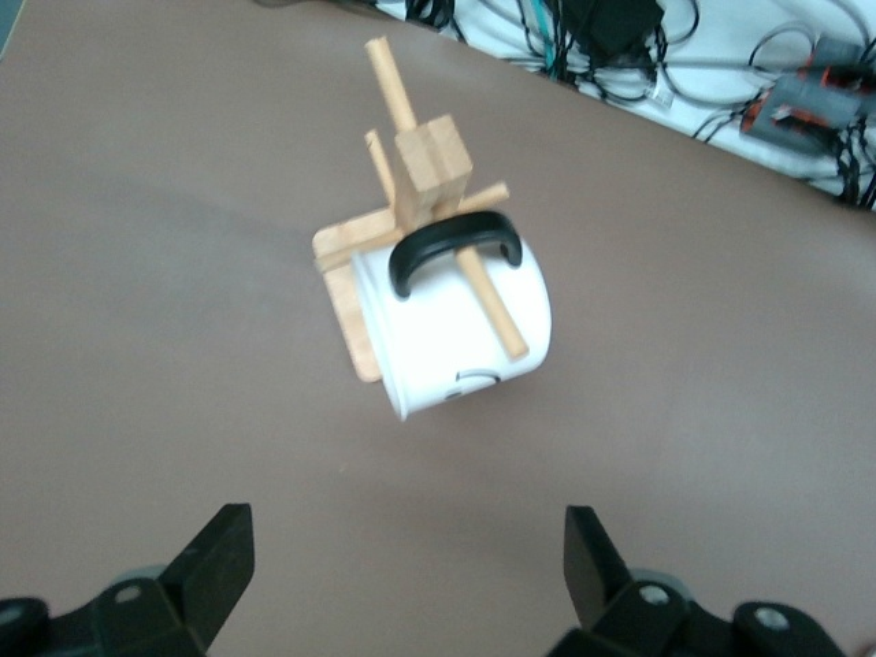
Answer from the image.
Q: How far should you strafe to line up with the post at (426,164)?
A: Right: 0.004 metres.
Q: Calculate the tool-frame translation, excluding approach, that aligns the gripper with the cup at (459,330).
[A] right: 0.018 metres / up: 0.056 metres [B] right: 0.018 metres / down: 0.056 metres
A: A
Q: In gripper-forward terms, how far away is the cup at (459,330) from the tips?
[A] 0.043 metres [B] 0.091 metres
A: B
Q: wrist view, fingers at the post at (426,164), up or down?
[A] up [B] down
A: A
